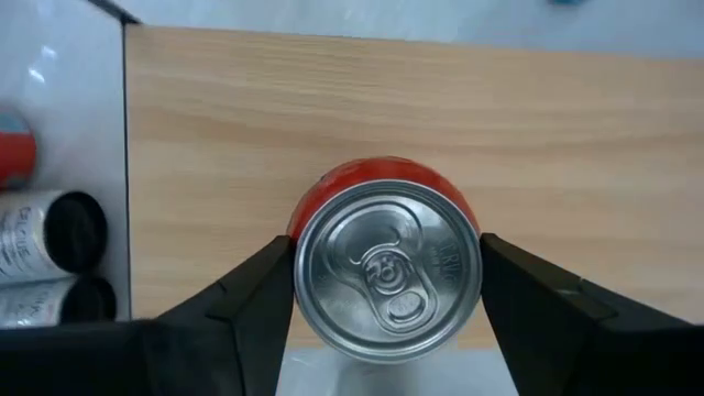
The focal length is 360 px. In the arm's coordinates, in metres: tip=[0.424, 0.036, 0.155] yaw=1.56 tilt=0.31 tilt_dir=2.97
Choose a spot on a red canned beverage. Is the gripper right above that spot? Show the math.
Red canned beverage: at (387, 270)
Spot straight below the gripper: (386, 258)
Gap right in the image ≈ -0.001 m
Gap up in the image ≈ -0.001 m
Image right, in the arm's axes = (cos(yaw), sin(yaw)) = (cos(1.56), sin(1.56)) = (0.011, 1.000)
Image up, in the arm's axes = (-sin(yaw), cos(yaw)) = (-1.000, 0.011)
Move = gap right × image right + gap up × image up = -0.001 × (0.011, 1.000) + (-0.001) × (-1.000, 0.011) = (0.001, -0.001) m
Goal = tip + move = (0.424, 0.036) + (0.001, -0.001) = (0.425, 0.035) m
Length of the move = √(0.001² + (-0.001)²) = 0.001 m
Lined up (within 0.02 m)? 0.001 < 0.02, so yes
